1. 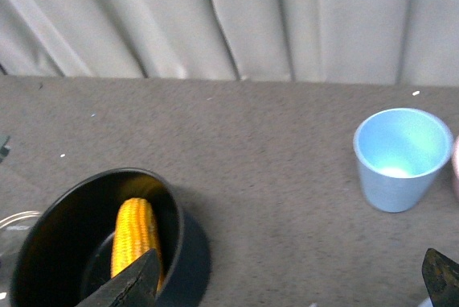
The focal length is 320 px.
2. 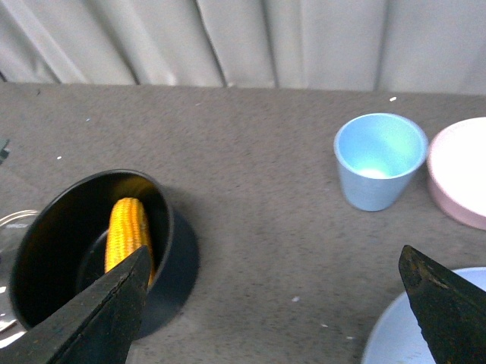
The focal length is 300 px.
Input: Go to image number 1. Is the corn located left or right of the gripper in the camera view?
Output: Left
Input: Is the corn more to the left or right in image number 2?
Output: Left
